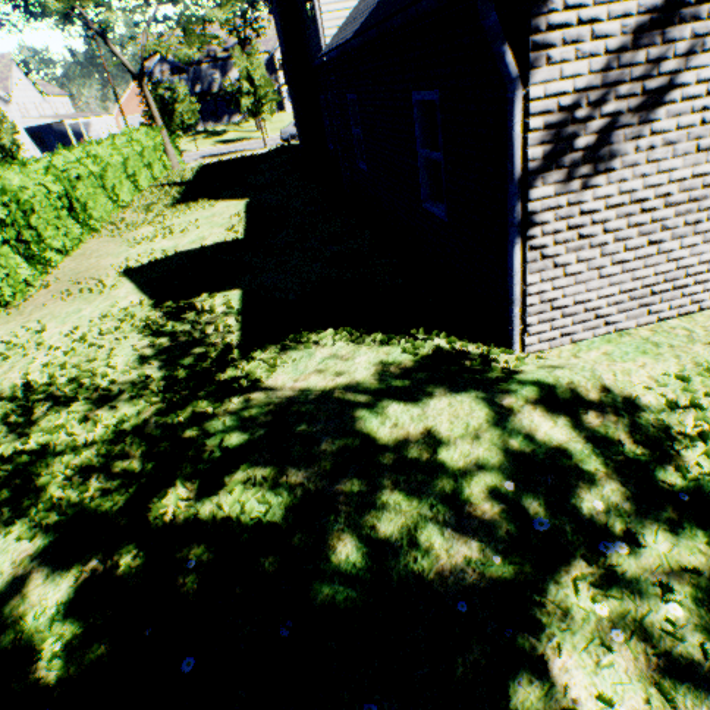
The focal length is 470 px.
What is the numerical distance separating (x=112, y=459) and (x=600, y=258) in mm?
5201

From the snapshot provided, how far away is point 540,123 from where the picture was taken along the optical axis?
3862 mm

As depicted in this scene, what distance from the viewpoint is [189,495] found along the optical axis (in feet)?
12.5

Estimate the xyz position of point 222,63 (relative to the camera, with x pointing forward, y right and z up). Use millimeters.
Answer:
(57196, -16413, 36107)

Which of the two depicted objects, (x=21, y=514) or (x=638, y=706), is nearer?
(x=638, y=706)

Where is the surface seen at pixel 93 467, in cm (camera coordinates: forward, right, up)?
(452, -249, -106)

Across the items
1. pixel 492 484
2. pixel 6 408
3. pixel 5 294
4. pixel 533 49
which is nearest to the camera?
pixel 492 484

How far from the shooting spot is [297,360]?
5653 millimetres

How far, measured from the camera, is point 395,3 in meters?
5.89

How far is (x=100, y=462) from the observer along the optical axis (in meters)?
4.59

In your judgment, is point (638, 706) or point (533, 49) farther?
point (533, 49)

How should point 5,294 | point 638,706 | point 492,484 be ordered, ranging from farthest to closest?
point 5,294 > point 492,484 > point 638,706

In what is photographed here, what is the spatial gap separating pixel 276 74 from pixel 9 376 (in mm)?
63424

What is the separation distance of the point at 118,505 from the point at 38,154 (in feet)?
224

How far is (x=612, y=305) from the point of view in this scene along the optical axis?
4912 millimetres

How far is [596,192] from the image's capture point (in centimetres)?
426

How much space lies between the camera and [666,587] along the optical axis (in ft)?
9.00

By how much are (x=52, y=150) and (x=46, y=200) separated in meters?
60.8

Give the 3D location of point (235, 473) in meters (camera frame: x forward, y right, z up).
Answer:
(3.84, -0.96, -0.95)

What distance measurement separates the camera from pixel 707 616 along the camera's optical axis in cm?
265

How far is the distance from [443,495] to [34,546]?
3.21 meters

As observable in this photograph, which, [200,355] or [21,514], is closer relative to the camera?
[21,514]

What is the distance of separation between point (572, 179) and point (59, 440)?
19.2ft
